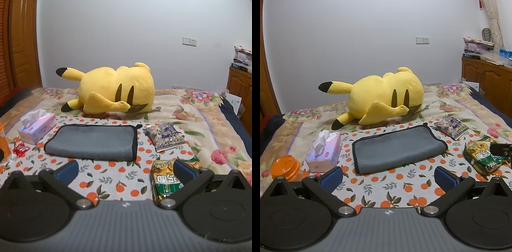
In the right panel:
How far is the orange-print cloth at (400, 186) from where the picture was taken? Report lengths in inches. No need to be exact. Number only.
14

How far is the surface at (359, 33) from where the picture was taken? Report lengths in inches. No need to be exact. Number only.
54

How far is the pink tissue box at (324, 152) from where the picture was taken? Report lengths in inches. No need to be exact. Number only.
16

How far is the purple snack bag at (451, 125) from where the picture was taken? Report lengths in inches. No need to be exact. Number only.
21

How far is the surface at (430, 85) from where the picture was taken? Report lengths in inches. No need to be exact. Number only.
71

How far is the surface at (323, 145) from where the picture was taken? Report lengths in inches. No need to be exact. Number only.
16

